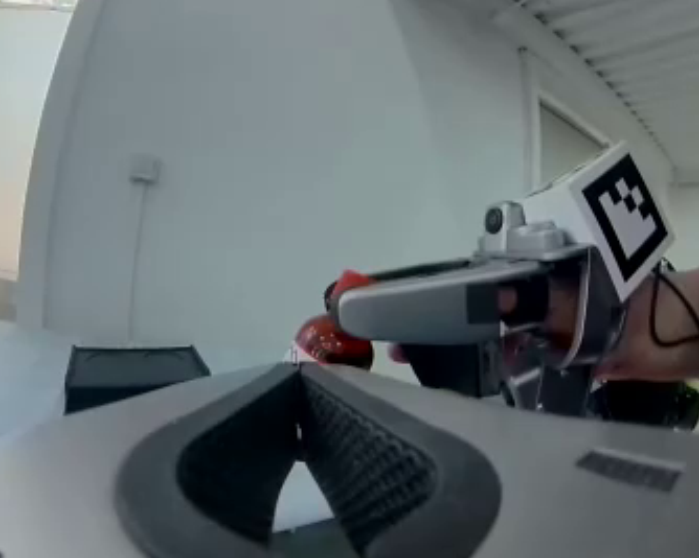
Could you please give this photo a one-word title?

Grippers

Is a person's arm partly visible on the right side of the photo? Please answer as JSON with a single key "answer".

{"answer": "yes"}

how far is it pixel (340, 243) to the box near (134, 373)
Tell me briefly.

Roughly 86.1 cm in a straight line.

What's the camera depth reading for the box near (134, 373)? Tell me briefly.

48.3 cm, roughly.

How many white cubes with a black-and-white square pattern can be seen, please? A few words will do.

Just one

